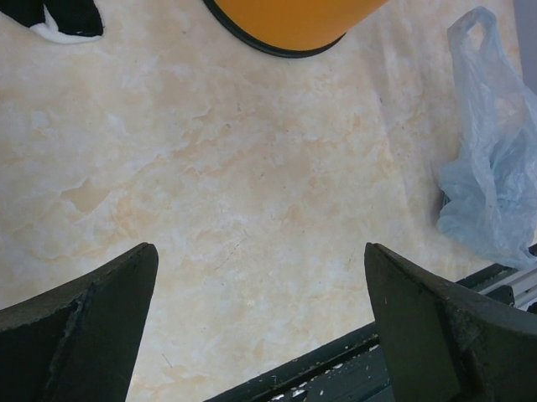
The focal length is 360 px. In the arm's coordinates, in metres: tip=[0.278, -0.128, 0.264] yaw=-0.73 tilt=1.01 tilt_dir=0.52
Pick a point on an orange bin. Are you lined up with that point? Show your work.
Orange bin: pixel (291, 28)
Spot straight below the gripper: (152, 233)
Error right in the image ≈ 0.133 m
Error up in the image ≈ 0.222 m
Image right, in the arm's axes = (cos(yaw), sin(yaw)) = (cos(-0.73), sin(-0.73)) = (0.745, -0.667)
Image up, in the arm's axes = (-sin(yaw), cos(yaw)) = (0.667, 0.745)
Move = error right · image right + error up · image up = 0.133 · (0.745, -0.667) + 0.222 · (0.667, 0.745) = (0.247, 0.077) m
Target = tip + move = (0.278, -0.128) + (0.247, 0.077) = (0.525, -0.051) m
Length of the move = √(0.247² + 0.077²) = 0.259 m
Lined up (within 0.02 m)? 0.259 ≥ 0.02, so no
